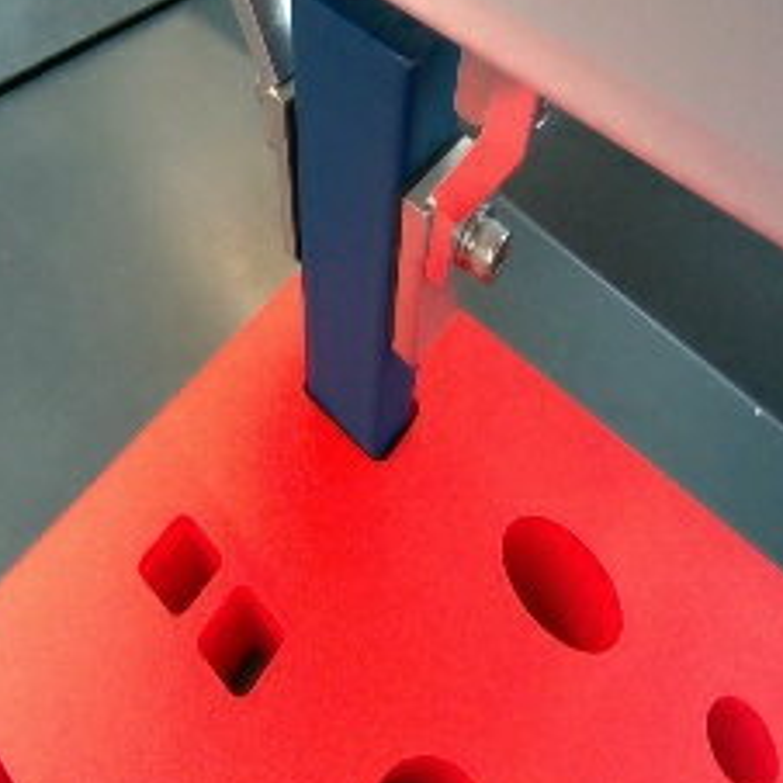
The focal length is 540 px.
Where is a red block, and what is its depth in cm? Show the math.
Pixel: (507, 621)
Edge pixels: (29, 557), (757, 557)
Apparent size = 757 − 29 = 728 px
Real size ≈ 21.9 cm
Depth = focal length × real size ÷ apparent size = 540 × 21.9 ÷ 728 = 16.2 cm
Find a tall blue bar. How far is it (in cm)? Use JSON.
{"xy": [375, 88], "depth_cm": 10.7}
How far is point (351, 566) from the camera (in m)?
0.159
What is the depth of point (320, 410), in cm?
18.3
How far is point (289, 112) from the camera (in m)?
0.130
